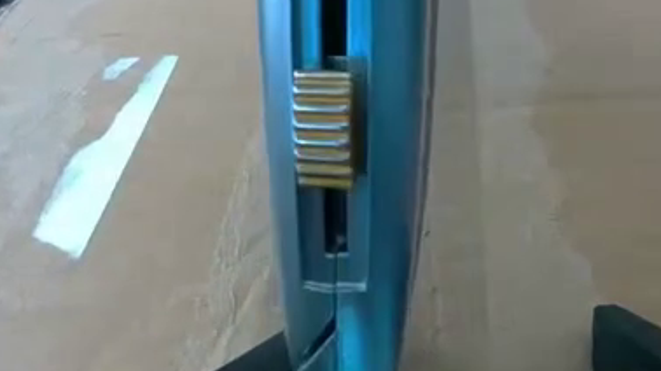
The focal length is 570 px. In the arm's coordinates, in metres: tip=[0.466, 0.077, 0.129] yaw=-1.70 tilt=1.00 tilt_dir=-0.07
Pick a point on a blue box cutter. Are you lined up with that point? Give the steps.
Blue box cutter: pixel (336, 179)
Where the gripper would land if it went straight down: (467, 366)
Offset right in the picture: about -0.013 m
Offset up in the picture: about -0.008 m (measured parallel to the ground, though from here the point appears above the landing spot)
Picture right, in the arm's axes = (cos(yaw), sin(yaw)) = (cos(-1.70), sin(-1.70)) = (-0.129, -0.992)
Picture up, in the arm's axes = (-sin(yaw), cos(yaw)) = (0.992, -0.129)
Move = offset right * picture right + offset up * picture up = -0.013 * (-0.129, -0.992) + (-0.008) * (0.992, -0.129) = (-0.006, 0.014) m
Goal = tip + move = (0.466, 0.077) + (-0.006, 0.014) = (0.460, 0.091) m
Length of the move = sqrt((-0.006)^2 + 0.014^2) = 0.015 m
Lined up (within 0.02 m)? 0.015 < 0.02, so yes
